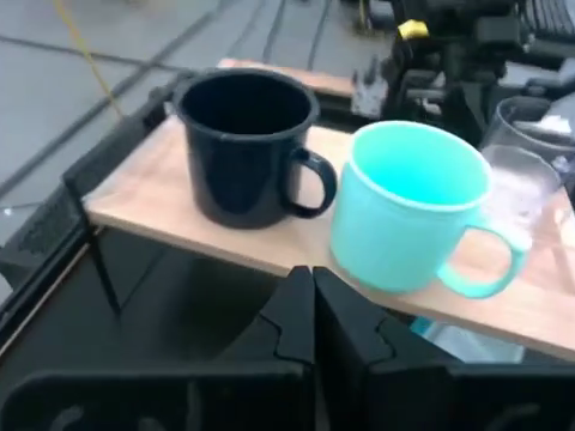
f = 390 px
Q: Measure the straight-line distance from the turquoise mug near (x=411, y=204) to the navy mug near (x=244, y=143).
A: Roughly 0.106 metres
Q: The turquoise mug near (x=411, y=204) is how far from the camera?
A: Roughly 0.214 metres
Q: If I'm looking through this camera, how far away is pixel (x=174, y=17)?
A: Roughly 3.114 metres
